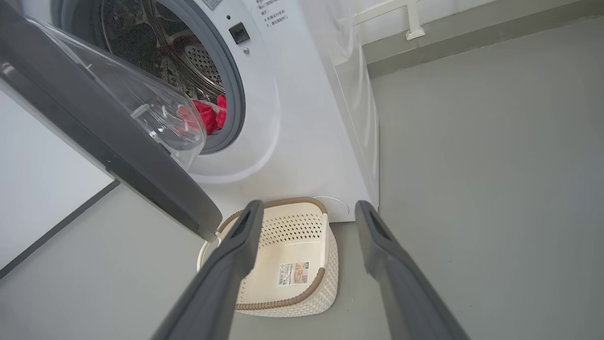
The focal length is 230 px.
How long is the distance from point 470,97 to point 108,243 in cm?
162.1

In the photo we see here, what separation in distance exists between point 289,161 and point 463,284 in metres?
0.395

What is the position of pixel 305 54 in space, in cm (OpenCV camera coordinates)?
(0.5, -17.6, 30.0)

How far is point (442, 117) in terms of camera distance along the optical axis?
2.366 ft

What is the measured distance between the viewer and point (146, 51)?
646mm

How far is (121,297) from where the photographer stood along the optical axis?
80.1 centimetres

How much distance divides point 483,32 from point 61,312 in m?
1.982

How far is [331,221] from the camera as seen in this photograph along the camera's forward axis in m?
0.594

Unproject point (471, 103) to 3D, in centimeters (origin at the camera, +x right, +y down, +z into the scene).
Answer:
(52.9, -27.0, 71.1)

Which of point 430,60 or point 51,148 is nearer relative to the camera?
point 430,60

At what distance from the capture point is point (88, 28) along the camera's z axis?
0.388 metres

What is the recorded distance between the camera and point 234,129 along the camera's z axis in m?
0.443

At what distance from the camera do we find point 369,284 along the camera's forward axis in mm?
493

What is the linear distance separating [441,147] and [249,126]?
0.533m

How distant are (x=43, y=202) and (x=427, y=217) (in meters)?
2.283

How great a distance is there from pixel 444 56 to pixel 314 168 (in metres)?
0.890

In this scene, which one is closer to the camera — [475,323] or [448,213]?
[475,323]

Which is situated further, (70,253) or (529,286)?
(70,253)

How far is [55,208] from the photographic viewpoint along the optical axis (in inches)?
62.08

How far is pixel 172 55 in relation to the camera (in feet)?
2.348

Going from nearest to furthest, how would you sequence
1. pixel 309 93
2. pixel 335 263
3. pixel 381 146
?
pixel 309 93 < pixel 335 263 < pixel 381 146

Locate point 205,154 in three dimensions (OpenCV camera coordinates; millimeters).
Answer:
(-215, -79, 523)

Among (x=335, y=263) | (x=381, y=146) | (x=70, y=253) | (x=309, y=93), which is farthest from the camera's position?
(x=70, y=253)
